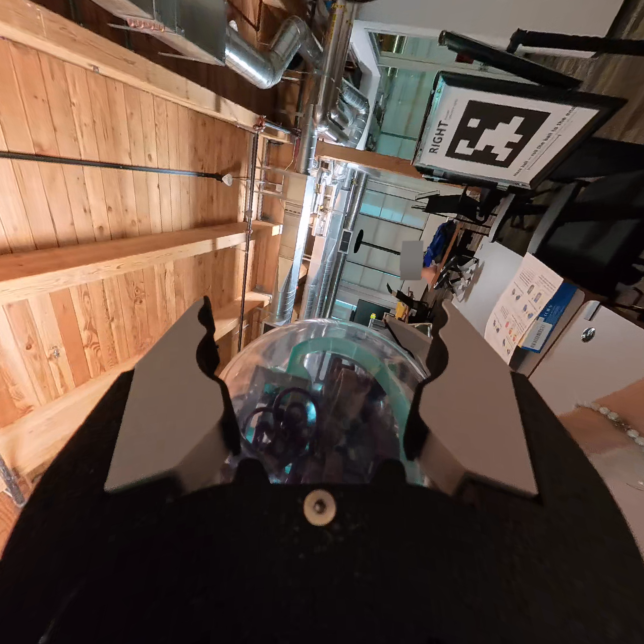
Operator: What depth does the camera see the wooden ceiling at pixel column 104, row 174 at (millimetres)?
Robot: 2074 mm.
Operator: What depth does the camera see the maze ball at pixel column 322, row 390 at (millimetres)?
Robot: 145 mm.
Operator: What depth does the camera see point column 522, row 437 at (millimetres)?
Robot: 67 mm.
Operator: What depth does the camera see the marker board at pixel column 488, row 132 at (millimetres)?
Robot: 586 mm.
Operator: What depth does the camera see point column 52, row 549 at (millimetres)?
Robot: 48 mm.
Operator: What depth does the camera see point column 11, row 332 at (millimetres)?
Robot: 1857 mm.
